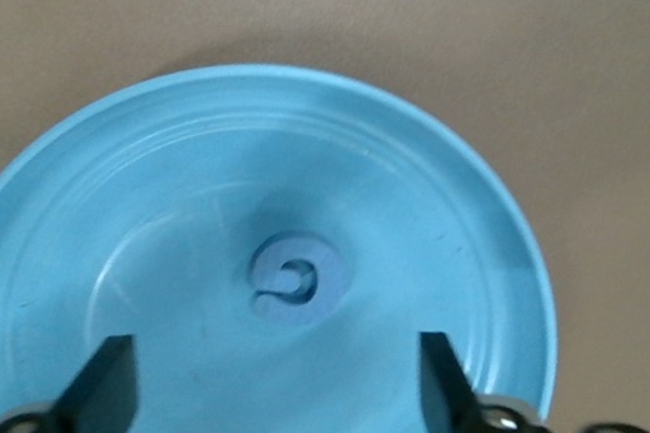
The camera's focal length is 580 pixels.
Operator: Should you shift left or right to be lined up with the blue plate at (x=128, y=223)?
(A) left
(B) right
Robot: A
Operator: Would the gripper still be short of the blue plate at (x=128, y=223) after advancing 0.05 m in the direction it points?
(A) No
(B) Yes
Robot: A
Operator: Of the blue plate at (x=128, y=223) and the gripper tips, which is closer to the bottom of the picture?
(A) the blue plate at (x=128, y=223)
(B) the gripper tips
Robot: B
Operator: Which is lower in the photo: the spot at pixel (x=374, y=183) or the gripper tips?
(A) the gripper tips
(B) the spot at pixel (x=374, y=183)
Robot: A
